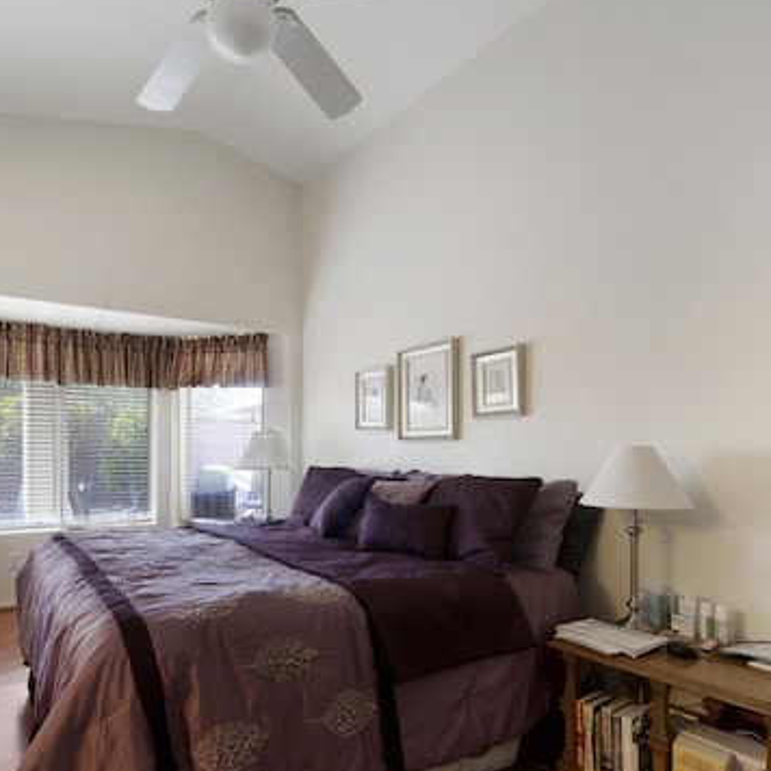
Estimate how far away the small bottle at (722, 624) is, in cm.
199.7
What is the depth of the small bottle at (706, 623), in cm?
202.1
